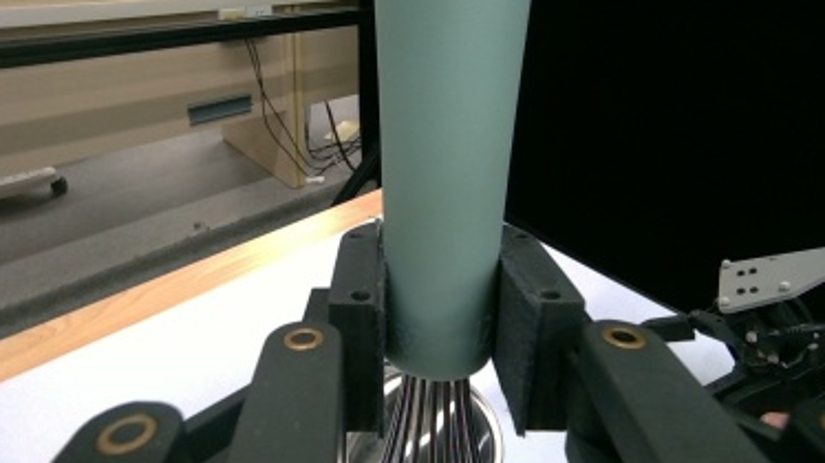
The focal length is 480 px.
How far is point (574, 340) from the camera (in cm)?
7.8
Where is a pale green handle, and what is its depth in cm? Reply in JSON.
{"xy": [453, 14], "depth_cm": 7.0}
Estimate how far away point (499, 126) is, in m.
0.080
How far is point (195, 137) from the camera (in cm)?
215.9
